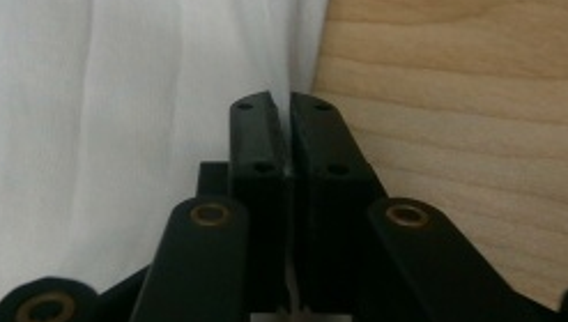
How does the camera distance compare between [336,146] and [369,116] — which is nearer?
[336,146]

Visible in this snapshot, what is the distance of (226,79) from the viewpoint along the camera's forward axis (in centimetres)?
12.3

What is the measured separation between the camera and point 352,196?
0.078 metres

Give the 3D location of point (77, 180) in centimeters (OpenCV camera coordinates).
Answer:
(-4.9, 0.5, 11.4)

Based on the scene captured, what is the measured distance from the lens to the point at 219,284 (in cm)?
6.0

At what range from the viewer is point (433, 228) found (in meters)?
0.072

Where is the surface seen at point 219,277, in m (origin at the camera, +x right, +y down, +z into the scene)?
(-0.008, 0.014, 0.061)

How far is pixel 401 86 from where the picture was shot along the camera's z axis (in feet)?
0.411

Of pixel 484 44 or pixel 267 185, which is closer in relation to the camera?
pixel 267 185

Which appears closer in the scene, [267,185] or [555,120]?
[267,185]

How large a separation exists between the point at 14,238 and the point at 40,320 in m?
0.059

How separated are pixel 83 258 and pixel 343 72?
7.5 centimetres

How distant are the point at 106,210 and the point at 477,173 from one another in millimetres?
85

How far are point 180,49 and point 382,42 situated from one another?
52mm

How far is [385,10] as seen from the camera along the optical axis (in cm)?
13.3

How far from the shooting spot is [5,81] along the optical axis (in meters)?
0.120

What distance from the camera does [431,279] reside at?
0.063 metres

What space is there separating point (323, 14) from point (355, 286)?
0.069 metres

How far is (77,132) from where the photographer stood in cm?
11.7

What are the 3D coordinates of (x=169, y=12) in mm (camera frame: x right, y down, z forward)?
(-32, -41, 132)
